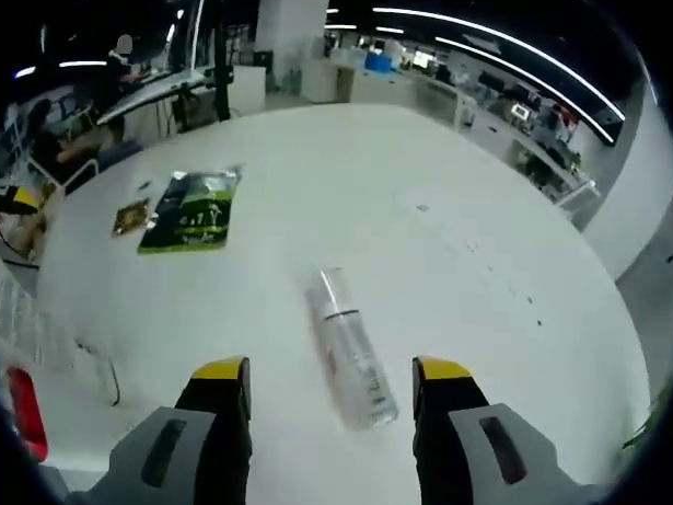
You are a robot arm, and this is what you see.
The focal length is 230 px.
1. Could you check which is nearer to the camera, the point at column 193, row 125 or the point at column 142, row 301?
Comparing the point at column 193, row 125 and the point at column 142, row 301, the smaller distance from the camera belongs to the point at column 142, row 301.
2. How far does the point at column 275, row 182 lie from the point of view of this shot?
The depth of the point at column 275, row 182 is 29.9 centimeters.
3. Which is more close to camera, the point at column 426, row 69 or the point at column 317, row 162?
When the point at column 426, row 69 and the point at column 317, row 162 are compared by distance to the camera, the closer is the point at column 317, row 162.
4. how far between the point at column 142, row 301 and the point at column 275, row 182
A straight line from the point at column 142, row 301 to the point at column 275, row 182 would be 22.3 centimeters long.
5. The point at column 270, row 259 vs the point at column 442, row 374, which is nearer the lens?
Of the point at column 270, row 259 and the point at column 442, row 374, the camera is closer to the point at column 442, row 374.
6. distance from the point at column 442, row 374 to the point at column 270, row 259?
The distance separating the point at column 442, row 374 and the point at column 270, row 259 is roughly 17.8 centimeters.
